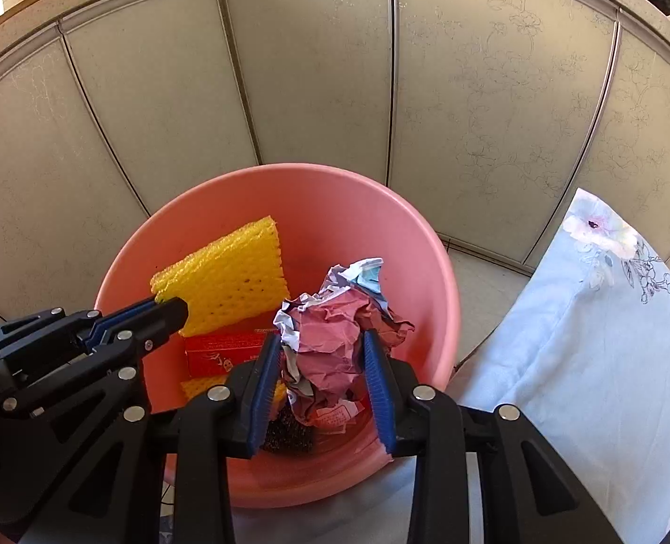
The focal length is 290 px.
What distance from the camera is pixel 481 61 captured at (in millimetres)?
344

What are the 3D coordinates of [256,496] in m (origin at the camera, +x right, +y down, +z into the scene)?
(-0.030, 0.090, 0.087)

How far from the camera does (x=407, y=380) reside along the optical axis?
0.292ft

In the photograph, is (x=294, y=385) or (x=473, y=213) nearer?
(x=294, y=385)

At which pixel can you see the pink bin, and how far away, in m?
(420, 255), 0.169 m

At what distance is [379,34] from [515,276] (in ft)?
2.16

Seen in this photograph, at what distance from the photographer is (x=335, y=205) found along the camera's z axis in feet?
0.72

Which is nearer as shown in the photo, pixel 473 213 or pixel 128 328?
pixel 128 328

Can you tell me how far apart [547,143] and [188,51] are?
718mm

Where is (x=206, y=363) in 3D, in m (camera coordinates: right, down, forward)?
(-0.104, 0.076, 0.212)

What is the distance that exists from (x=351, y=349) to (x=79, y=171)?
51.0cm

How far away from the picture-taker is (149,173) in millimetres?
460

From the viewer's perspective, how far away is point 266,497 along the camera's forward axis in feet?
0.28

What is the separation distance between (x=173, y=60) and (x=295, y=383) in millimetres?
606

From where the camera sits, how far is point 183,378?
20.8 cm

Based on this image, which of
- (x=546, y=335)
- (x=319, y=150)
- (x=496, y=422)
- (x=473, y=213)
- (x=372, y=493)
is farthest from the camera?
(x=319, y=150)

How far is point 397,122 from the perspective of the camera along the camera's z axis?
20.46 inches

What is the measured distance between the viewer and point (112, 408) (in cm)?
6.1
